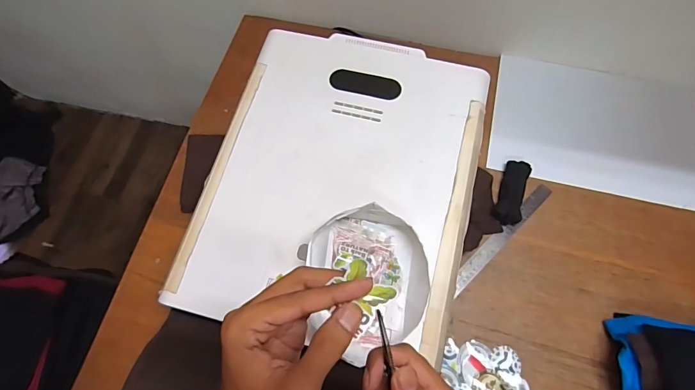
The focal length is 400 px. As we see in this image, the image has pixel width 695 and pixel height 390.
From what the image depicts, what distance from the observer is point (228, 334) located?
253mm

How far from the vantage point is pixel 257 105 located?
66.6 cm

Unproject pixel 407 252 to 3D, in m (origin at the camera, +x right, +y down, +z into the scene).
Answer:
(0.086, 0.082, 0.564)

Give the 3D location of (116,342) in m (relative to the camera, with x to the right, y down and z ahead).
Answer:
(-0.401, 0.255, 0.685)

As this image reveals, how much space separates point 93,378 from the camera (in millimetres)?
659

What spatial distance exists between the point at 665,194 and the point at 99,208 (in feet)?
5.913

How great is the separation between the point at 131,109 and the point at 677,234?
2054 millimetres

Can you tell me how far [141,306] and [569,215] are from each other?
32.18 inches

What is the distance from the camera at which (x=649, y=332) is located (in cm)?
60.3

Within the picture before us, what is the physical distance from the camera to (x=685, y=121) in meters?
0.820

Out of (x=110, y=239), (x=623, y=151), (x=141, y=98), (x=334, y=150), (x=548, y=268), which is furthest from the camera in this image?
(x=141, y=98)

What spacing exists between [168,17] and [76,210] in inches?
36.40

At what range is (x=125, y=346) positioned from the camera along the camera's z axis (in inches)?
26.94

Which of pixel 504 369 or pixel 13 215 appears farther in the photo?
pixel 13 215

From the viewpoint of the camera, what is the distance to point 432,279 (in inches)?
22.00

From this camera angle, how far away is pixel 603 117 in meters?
0.909

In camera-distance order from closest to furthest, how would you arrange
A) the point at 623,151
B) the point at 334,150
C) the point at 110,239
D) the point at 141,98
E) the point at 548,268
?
the point at 334,150, the point at 548,268, the point at 623,151, the point at 110,239, the point at 141,98

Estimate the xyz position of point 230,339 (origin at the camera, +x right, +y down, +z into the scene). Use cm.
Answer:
(-7.4, 9.2, 25.1)

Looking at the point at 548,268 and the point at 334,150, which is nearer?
the point at 334,150

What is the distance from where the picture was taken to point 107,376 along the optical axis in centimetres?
66.5

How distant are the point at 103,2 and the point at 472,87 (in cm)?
165.5

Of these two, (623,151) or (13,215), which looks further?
(13,215)

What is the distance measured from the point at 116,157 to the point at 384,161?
1558mm
